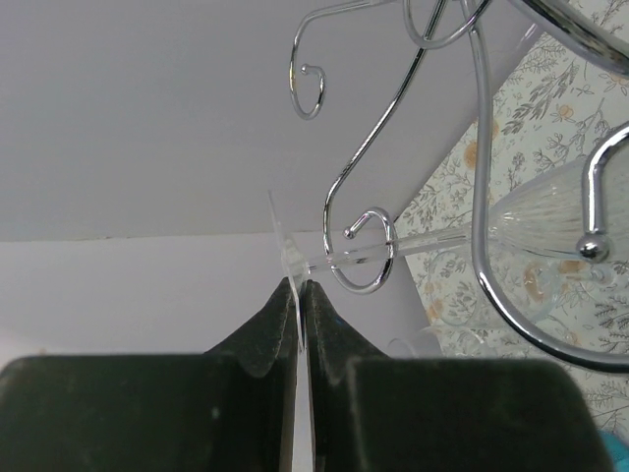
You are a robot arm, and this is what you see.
1. How far does pixel (224, 85) lie from the point of view of this shot?
A) 26.3cm
B) 43.8cm
B) 43.8cm
2. How far is pixel (265, 265) to pixel (497, 189)?
A) 54.0cm
B) 37.7cm
B) 37.7cm
3. Pixel (252, 307) to pixel (247, 361), how far?
A) 56.3cm
B) 35.1cm
A) 56.3cm
